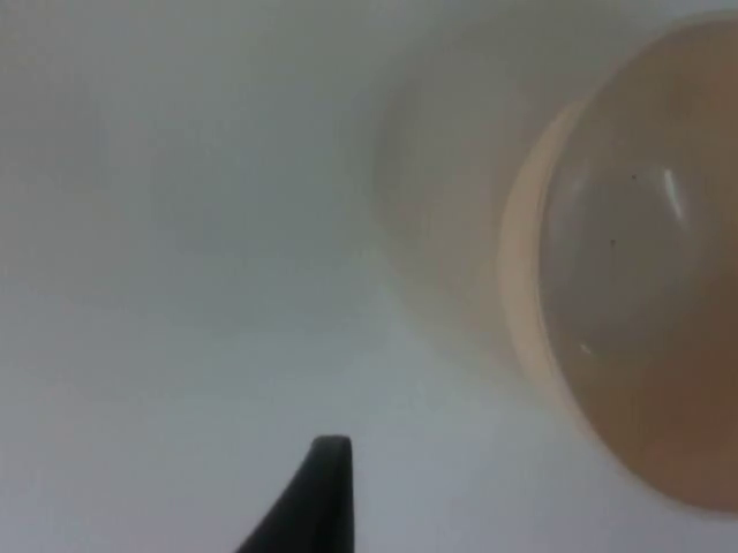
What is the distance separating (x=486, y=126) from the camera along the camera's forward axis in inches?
9.67

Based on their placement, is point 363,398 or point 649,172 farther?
point 649,172

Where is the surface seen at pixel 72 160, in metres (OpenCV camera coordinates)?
(-0.087, -0.037, 0.206)

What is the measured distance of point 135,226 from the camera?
21.2 cm

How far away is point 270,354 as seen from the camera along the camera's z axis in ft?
0.74

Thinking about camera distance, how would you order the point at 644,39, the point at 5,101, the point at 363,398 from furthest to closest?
the point at 644,39 → the point at 363,398 → the point at 5,101

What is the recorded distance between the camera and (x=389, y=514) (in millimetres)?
240

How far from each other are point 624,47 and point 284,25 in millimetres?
126

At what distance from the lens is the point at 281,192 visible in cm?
22.5

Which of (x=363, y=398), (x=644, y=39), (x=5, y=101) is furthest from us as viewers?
(x=644, y=39)

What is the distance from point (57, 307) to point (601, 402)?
0.18 m

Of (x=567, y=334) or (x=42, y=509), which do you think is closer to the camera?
(x=42, y=509)

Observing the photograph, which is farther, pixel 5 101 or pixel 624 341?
pixel 624 341

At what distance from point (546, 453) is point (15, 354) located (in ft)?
0.58

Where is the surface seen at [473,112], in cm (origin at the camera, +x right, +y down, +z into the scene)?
(3.4, -6.1, 24.4)

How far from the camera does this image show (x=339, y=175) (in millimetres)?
230

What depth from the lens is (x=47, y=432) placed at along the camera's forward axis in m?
0.21

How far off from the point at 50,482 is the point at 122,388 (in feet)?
0.11

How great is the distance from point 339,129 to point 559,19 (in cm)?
9.2

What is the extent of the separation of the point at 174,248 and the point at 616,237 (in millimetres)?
158

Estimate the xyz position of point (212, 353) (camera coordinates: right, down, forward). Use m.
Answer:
(-0.050, 0.020, 0.220)

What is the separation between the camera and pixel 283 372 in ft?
0.74

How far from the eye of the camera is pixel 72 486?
209 mm
